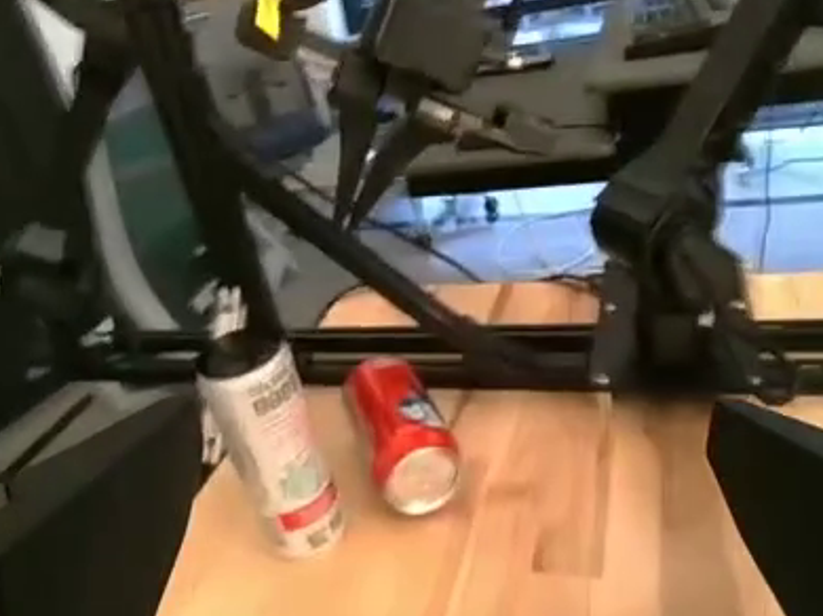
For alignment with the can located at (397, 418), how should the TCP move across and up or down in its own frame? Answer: The gripper should go 19 mm left and 182 mm down.
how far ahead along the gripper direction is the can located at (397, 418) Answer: Roughly 318 mm.
